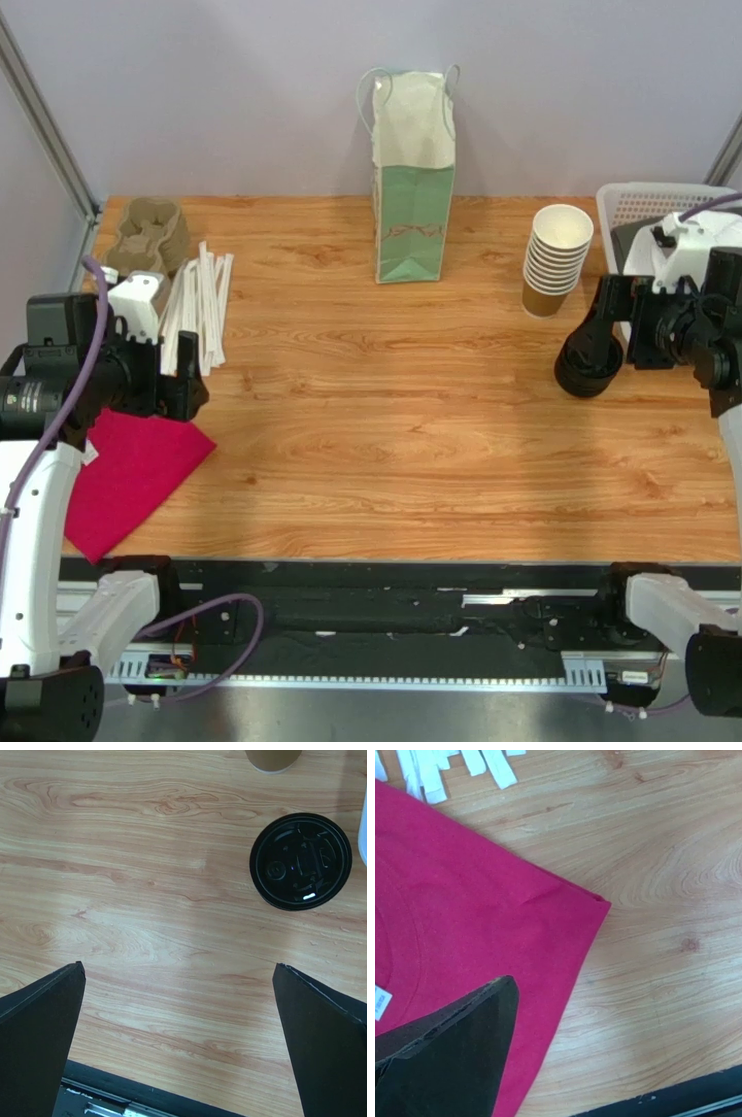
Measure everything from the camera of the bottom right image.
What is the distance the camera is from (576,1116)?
15.26 inches

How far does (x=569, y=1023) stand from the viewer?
14.91 inches

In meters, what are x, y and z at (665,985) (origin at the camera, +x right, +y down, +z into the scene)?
(0.091, 0.044, 0.370)

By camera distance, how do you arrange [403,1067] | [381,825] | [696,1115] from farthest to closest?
[696,1115] → [381,825] → [403,1067]

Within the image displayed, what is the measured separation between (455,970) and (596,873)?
0.434 feet

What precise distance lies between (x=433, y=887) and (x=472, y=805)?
7.1 centimetres

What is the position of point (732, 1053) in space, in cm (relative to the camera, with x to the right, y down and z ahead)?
(15.2, 10.6, 37.2)

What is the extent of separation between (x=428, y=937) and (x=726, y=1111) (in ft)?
0.946

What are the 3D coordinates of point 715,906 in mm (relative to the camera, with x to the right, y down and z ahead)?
(132, -23, 360)

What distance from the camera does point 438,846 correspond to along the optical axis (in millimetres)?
352

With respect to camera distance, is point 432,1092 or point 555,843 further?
point 555,843

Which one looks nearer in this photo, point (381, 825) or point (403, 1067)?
point (403, 1067)

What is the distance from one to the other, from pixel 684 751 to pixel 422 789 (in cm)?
20.6

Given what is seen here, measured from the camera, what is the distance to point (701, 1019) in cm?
37.1

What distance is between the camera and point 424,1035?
100 mm

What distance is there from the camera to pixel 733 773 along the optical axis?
0.347 meters

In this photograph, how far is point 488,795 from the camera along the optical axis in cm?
36.4

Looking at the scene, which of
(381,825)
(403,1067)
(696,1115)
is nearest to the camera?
(403,1067)

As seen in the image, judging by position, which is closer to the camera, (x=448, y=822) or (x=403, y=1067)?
(x=403, y=1067)

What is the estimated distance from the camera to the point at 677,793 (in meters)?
0.353

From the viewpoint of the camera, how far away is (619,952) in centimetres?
37.0

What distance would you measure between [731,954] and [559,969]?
0.146 m

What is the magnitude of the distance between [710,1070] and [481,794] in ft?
0.978
